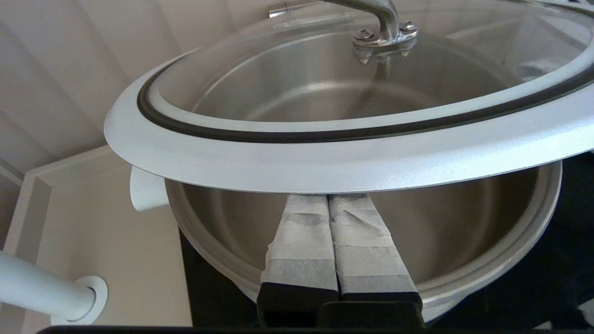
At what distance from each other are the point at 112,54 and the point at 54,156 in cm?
19.0

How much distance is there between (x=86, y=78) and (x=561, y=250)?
57.8cm

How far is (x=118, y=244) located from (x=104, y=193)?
88 mm

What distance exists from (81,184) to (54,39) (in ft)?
0.587

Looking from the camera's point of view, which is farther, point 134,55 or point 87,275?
point 134,55

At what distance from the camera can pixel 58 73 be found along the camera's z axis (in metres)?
0.384

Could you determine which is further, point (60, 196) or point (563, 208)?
point (60, 196)

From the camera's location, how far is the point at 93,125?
0.442 meters

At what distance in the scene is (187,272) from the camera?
0.305m

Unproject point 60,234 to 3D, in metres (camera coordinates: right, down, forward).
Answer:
(-0.274, 0.072, 0.351)

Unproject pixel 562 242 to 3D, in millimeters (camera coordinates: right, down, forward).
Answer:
(261, 69, 299)

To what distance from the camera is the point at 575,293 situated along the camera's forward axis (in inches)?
10.63

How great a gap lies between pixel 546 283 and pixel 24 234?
0.549 m

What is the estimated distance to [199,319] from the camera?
0.909ft

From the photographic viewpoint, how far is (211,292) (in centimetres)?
29.0

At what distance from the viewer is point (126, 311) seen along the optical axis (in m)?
0.287

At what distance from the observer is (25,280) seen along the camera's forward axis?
0.257 metres

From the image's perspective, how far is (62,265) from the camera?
325mm

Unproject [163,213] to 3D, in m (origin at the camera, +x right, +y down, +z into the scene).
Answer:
(-0.156, 0.048, 0.356)

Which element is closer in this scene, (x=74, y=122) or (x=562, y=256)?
(x=562, y=256)

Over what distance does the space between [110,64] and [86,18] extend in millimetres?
56
